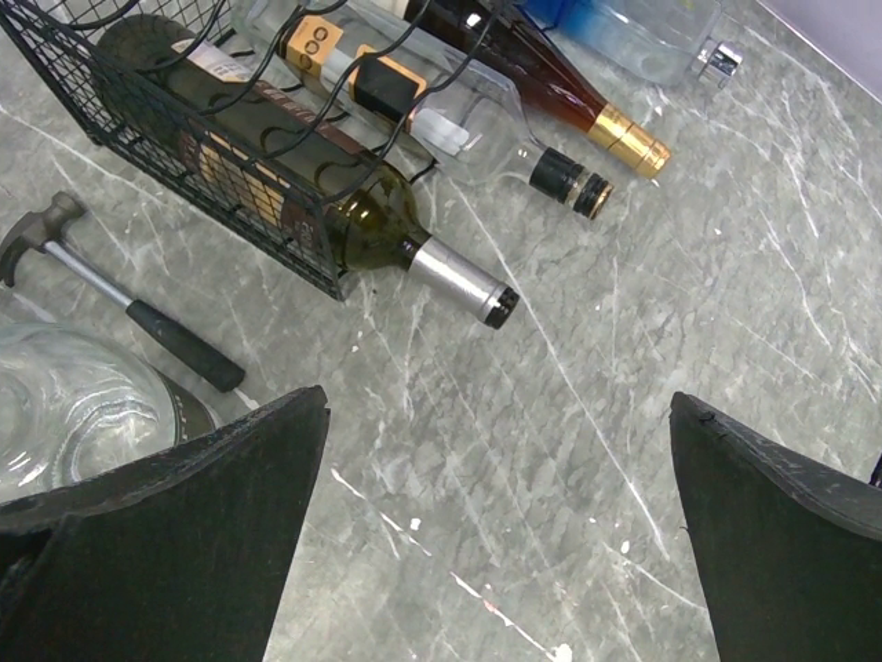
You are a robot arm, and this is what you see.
Input: When passing the slender amber wine bottle @ (370, 228) over to the hammer @ (37, 233), does the object travel rightward in the photo?
Output: no
Input: With image x growing to the right, if the target is the hammer @ (37, 233) and the gripper is at the slender amber wine bottle @ (370, 228), is the error (target x minus gripper x) negative or positive?
Output: negative
